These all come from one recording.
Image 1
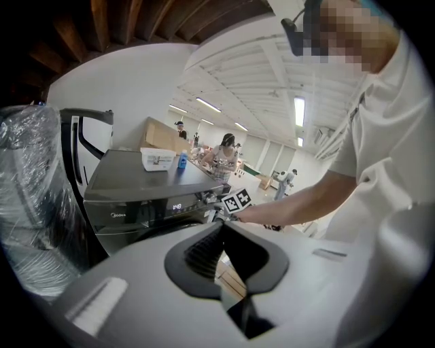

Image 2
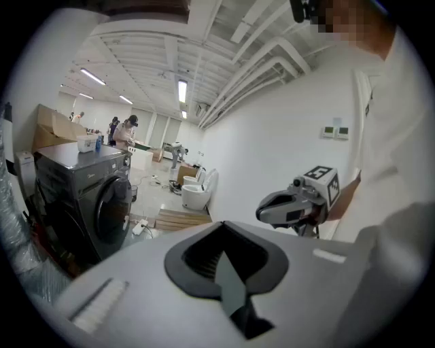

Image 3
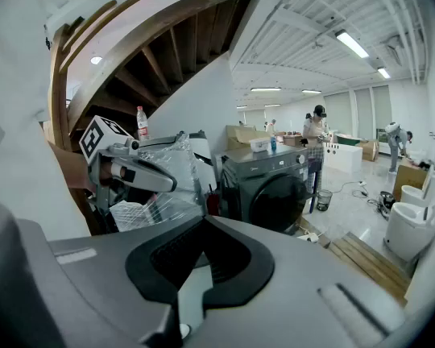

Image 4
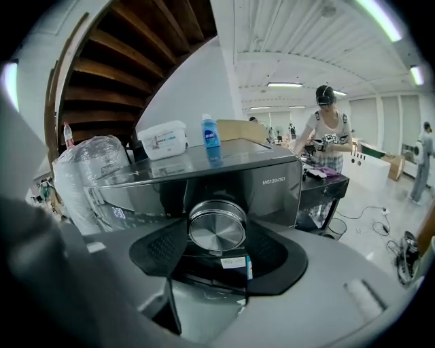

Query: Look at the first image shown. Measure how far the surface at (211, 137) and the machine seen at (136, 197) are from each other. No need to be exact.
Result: 5.4 m.
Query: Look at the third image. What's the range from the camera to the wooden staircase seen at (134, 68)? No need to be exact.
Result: 0.7 m.
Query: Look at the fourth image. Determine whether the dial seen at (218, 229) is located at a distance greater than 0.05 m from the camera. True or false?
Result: True.
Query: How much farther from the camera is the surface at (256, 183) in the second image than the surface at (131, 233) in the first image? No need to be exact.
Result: 1.0 m.
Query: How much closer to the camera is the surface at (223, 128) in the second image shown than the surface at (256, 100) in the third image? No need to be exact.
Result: 2.3 m.
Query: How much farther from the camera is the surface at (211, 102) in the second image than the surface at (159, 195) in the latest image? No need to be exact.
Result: 2.9 m.
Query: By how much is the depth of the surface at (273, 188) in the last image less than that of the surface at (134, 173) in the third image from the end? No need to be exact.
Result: 2.5 m.
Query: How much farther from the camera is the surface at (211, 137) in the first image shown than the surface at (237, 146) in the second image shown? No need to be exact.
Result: 3.5 m.
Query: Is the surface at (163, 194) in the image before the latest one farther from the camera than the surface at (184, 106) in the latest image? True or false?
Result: False.
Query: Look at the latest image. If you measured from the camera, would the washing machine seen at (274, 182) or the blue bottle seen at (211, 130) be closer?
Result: The washing machine.
